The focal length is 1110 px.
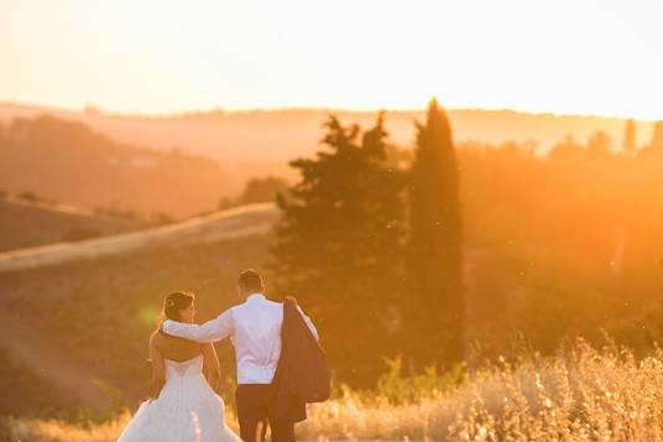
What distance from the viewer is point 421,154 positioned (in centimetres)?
5867

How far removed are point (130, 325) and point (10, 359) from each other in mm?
9458

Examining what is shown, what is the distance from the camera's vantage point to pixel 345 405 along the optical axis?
23.9 metres

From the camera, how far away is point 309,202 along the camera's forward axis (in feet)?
172

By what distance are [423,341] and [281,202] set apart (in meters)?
10.6

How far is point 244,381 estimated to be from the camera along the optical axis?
12.3 m

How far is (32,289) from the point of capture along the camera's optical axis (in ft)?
251

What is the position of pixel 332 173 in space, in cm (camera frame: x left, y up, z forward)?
(-3, 220, 5209)

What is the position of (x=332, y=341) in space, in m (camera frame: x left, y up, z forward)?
(-0.03, -5.46, 50.90)

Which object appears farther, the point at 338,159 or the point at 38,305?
the point at 38,305

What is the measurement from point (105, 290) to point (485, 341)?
2812 centimetres

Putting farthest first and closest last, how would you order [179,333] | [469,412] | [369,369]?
1. [369,369]
2. [469,412]
3. [179,333]

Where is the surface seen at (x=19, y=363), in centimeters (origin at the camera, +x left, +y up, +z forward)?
(1806, -822, 6496)

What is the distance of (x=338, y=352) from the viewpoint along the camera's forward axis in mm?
50658

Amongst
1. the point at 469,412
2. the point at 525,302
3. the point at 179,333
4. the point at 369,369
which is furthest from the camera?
the point at 525,302

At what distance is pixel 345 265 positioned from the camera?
51.7 metres

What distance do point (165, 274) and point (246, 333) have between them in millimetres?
68941

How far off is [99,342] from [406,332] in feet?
75.0

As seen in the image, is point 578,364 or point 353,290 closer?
point 578,364

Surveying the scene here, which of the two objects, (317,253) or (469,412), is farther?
(317,253)

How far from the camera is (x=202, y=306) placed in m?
74.8

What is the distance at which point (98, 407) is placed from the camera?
58607 millimetres

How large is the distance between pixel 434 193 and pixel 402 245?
4.80 m
